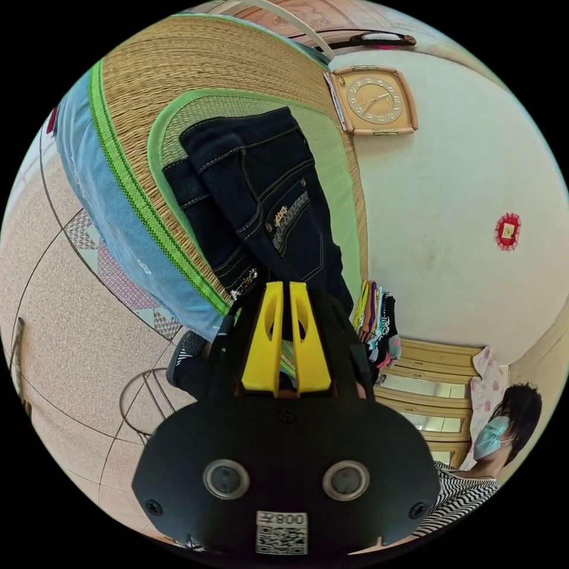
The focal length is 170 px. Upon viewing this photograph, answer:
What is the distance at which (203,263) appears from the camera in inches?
6.72

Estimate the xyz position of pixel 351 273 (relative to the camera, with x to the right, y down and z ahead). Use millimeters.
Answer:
(334, -86, 818)

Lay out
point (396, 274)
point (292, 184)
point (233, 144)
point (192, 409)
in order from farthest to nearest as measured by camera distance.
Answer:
point (396, 274) → point (292, 184) → point (233, 144) → point (192, 409)

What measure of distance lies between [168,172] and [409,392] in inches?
82.23

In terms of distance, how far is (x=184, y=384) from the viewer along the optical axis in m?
0.53

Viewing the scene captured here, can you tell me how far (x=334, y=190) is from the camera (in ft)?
1.65

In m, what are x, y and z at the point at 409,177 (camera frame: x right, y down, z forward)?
(0.675, -0.619, 0.635)

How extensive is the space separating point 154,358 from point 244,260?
2.562 ft

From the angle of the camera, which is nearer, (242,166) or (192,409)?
(192,409)

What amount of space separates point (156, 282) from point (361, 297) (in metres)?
1.21

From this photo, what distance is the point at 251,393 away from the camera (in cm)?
6.0

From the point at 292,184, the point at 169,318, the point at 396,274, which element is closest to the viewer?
the point at 292,184

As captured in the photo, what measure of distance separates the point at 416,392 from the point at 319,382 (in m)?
1.98

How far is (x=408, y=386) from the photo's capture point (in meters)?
1.26

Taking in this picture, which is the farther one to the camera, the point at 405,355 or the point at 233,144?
the point at 405,355

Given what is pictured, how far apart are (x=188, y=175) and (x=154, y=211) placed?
4.6 cm

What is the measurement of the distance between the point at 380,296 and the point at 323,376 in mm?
1224

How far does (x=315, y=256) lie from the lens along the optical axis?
0.32 metres

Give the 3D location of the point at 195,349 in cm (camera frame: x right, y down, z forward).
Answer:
(-41.9, 27.6, 67.5)

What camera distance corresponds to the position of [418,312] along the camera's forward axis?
126.4 cm

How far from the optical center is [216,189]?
12.8 cm

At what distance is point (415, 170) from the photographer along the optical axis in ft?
1.92

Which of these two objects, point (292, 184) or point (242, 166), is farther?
point (292, 184)
